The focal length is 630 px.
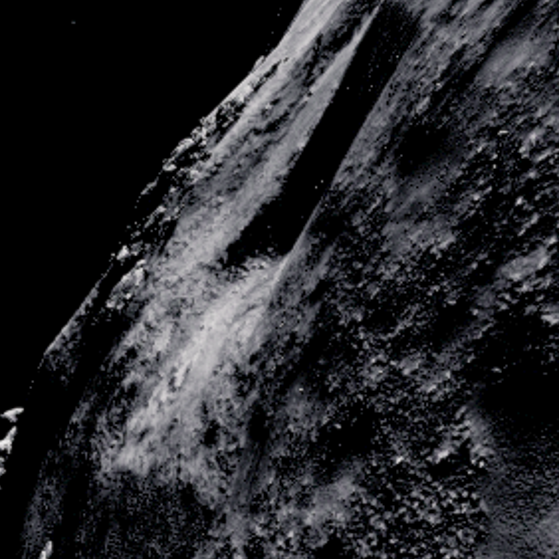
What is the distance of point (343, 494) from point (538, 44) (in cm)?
393

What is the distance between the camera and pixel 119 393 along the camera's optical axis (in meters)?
23.6

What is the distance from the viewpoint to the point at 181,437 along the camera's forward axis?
40.4ft

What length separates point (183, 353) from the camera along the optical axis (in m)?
18.9

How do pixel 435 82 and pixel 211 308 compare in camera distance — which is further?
pixel 211 308

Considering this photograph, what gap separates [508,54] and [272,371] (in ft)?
15.7

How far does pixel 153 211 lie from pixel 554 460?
121 ft

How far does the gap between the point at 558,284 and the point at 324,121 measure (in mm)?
14647

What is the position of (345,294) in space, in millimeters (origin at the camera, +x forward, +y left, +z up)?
(7093, -778, -172)

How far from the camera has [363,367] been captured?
568cm

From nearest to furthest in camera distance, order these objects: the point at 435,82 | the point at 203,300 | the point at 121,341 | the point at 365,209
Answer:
the point at 435,82 < the point at 365,209 < the point at 203,300 < the point at 121,341

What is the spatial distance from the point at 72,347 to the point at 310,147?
82.9 ft

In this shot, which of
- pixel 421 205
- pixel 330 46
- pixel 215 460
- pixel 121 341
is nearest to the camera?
pixel 421 205

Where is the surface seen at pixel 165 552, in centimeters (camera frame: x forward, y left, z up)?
(1005, 168, -420)

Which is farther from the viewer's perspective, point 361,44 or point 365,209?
point 361,44

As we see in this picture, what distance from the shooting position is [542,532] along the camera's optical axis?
8.95 ft

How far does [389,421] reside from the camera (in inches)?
186

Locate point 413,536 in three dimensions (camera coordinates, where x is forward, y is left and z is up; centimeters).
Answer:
(377, -83, -158)

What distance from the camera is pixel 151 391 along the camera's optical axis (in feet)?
64.3

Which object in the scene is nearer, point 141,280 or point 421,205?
point 421,205

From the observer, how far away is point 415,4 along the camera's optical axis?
408 inches

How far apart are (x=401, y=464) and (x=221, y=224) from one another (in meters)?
22.3

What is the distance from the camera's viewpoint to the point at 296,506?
589cm
